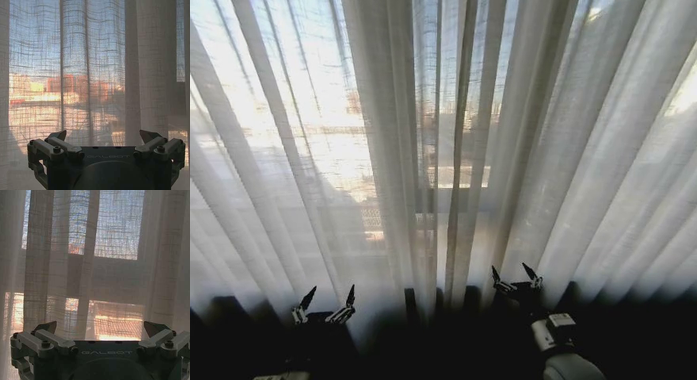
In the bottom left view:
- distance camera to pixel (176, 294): 406 millimeters
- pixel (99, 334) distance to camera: 443 millimeters
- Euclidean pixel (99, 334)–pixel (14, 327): 190 millimeters
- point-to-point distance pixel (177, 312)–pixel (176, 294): 41 millimeters
